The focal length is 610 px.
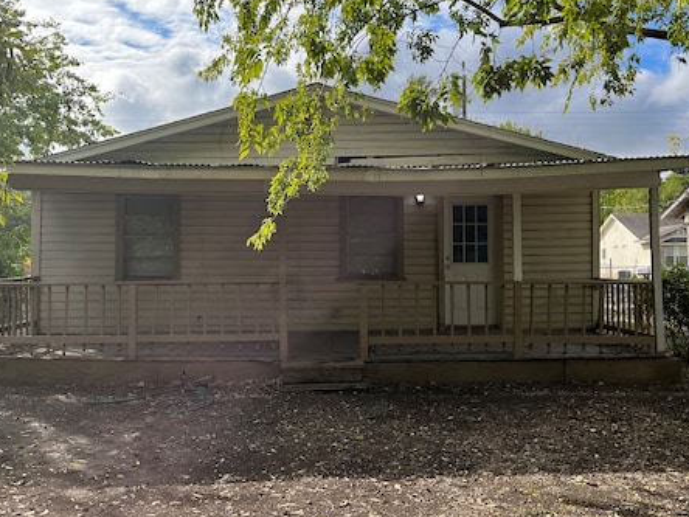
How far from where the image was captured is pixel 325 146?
248 inches

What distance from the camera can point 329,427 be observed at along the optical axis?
234 inches

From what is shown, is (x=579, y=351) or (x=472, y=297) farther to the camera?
(x=472, y=297)

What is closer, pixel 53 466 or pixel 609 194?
pixel 53 466

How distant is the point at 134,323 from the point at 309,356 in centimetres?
222

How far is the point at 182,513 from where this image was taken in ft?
13.3

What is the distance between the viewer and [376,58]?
222 inches

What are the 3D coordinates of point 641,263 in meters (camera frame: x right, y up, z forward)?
(17.71, -0.24, 37.38)

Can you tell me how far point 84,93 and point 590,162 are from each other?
15052 mm

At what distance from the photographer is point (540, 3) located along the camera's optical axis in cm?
498

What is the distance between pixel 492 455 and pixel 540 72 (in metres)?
3.43

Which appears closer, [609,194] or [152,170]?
[152,170]

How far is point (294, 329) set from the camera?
30.9ft

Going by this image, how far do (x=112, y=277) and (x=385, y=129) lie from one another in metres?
4.77

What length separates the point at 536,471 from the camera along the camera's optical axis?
4.89 meters

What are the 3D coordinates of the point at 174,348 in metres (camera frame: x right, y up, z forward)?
(-2.38, -1.25, 8.44)

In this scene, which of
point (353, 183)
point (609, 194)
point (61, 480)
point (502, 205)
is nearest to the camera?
point (61, 480)

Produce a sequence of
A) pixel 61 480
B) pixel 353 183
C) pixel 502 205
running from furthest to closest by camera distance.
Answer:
1. pixel 502 205
2. pixel 353 183
3. pixel 61 480

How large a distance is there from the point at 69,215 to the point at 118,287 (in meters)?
1.95

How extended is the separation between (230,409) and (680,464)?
4143mm

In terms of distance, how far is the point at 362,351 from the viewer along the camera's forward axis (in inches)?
291

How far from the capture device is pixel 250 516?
401cm

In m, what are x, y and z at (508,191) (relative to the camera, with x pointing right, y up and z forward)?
(2.08, 0.86, 7.86)
